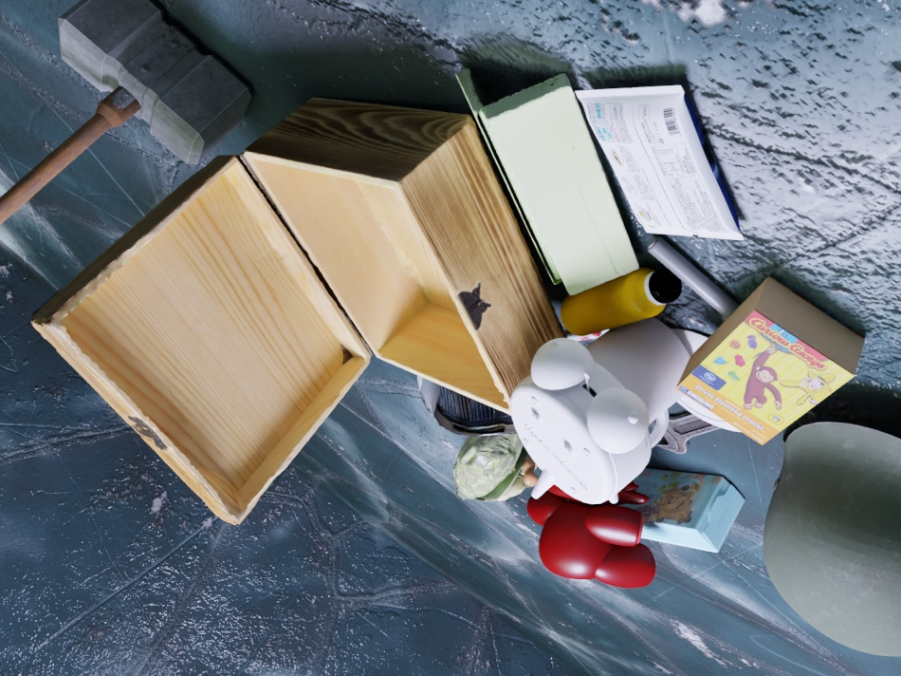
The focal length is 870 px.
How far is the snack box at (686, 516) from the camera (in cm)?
105.6
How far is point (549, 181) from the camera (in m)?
0.647
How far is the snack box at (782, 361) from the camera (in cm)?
69.5
